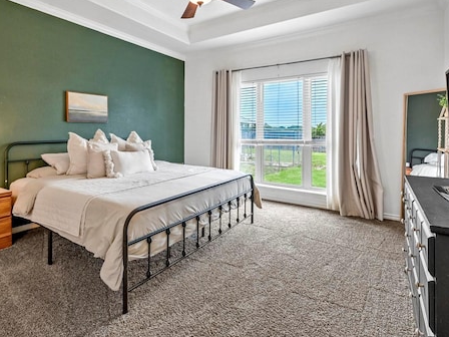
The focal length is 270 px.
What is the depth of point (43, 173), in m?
3.264
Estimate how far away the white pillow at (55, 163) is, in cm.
337.1
